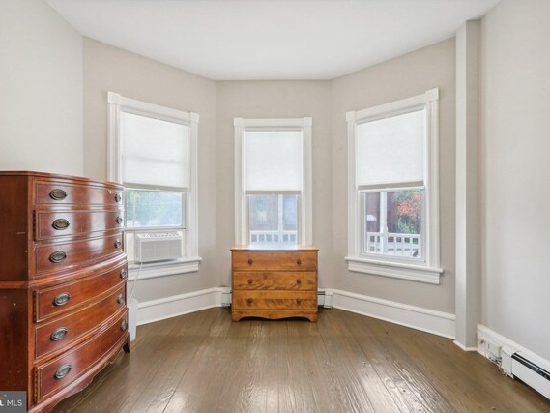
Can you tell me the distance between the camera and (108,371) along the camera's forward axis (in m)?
1.94

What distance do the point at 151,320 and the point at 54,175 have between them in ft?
6.28

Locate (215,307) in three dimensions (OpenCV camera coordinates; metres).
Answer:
(-0.72, 1.20, 3.25)

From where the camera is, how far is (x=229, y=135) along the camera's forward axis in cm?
328

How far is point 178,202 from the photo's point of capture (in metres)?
3.08

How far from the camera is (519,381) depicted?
1.89 m

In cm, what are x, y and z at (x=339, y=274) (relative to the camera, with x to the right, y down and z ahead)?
(77, 80, 325)

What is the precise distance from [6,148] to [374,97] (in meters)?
3.24

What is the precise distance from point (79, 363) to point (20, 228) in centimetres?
87

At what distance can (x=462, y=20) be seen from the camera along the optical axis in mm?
2331

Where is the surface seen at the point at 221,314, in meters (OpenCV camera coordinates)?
(-0.60, 1.21, 3.03)

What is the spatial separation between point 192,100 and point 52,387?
110 inches

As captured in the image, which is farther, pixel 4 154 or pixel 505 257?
pixel 505 257

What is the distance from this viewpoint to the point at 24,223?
4.39ft

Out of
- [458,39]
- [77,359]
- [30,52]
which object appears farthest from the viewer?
[458,39]

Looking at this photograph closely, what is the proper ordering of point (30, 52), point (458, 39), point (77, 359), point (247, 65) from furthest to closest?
point (247, 65) → point (458, 39) → point (30, 52) → point (77, 359)

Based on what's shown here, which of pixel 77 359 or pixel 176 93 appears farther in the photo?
pixel 176 93

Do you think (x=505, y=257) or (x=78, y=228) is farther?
(x=505, y=257)

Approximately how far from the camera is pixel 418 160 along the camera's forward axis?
2741 mm

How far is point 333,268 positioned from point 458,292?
1252mm

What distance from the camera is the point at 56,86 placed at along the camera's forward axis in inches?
86.8

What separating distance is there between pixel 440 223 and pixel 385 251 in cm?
61

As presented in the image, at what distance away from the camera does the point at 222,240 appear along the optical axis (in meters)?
3.30
